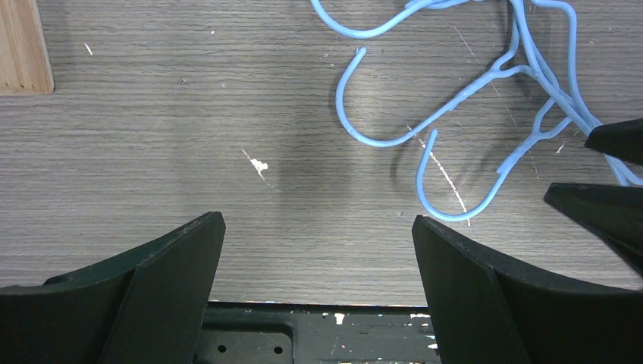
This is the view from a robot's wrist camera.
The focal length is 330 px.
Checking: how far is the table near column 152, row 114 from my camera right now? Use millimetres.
~202 mm.
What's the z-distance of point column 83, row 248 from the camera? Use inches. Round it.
~9 in.
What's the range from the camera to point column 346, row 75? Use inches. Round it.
~8 in.
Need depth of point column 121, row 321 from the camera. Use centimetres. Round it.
~7 cm.
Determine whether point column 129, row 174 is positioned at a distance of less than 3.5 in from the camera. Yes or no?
No.
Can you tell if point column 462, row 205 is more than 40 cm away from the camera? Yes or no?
No.
